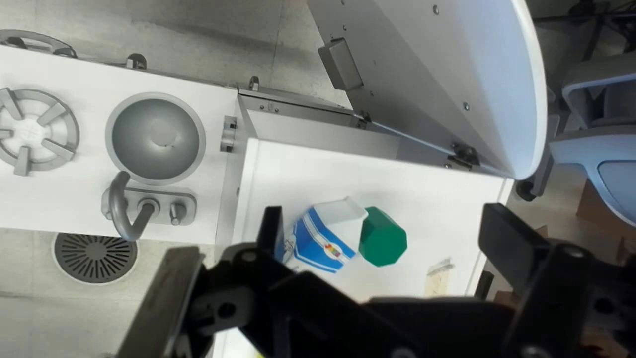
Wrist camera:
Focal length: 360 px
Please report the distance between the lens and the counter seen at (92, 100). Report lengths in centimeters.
60.1 cm
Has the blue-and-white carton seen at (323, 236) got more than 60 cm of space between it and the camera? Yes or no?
No
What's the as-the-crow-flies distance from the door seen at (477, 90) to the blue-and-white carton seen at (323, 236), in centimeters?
20.7 cm
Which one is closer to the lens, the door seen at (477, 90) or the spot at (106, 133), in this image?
The door seen at (477, 90)
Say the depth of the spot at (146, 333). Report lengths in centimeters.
8.4 cm
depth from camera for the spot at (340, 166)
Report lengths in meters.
0.320 m
